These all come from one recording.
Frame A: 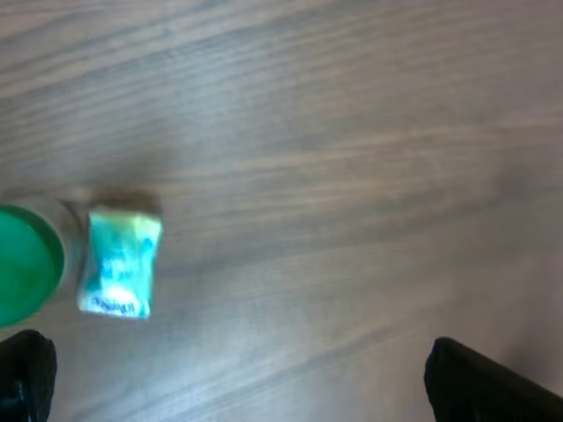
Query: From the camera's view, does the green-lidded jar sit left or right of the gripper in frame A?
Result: left
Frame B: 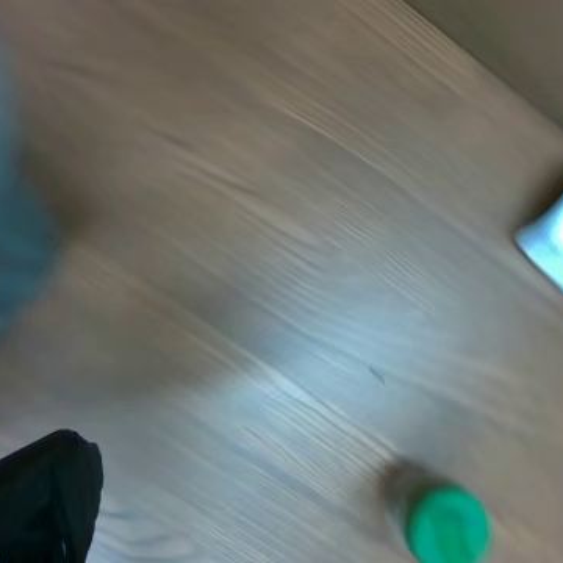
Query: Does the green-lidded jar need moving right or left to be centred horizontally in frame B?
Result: left
